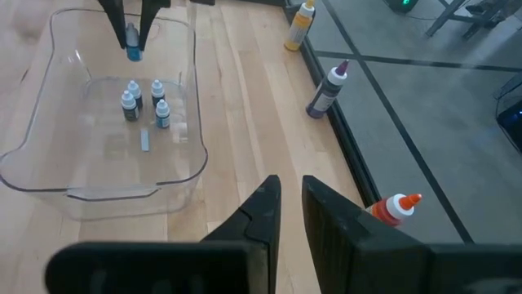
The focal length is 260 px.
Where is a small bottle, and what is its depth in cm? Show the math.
Position in the image: (394, 208)
Opposite edges: (390, 198), (402, 218)
Apparent size = sqrt((402 - 390)^2 + (218 - 198)^2) = 23 px
Physical size: about 2.6 cm
Distance = focal length * physical size / apparent size = 260 * 2.6 / 23 = 29.4 cm
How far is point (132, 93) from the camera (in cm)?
37.1
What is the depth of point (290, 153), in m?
0.430
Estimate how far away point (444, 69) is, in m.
2.485
